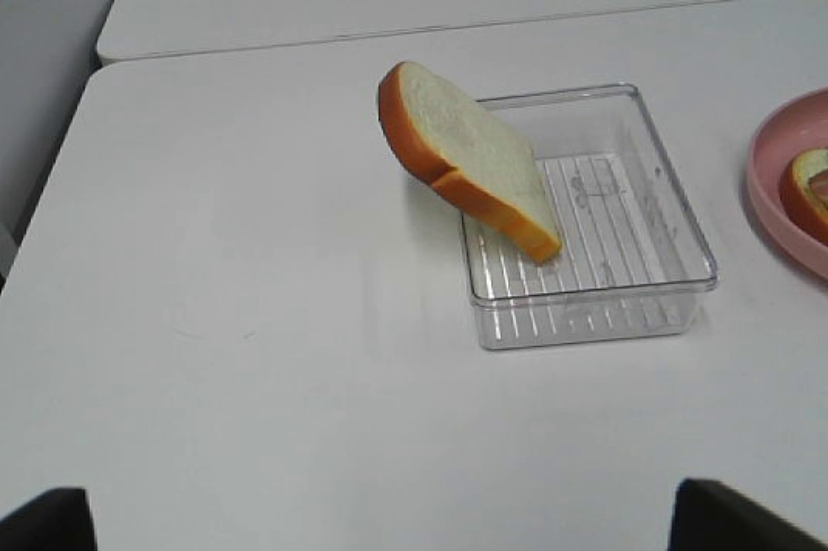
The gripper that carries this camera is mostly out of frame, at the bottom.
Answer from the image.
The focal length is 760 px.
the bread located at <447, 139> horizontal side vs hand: right
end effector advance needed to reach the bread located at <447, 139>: 0.352 m
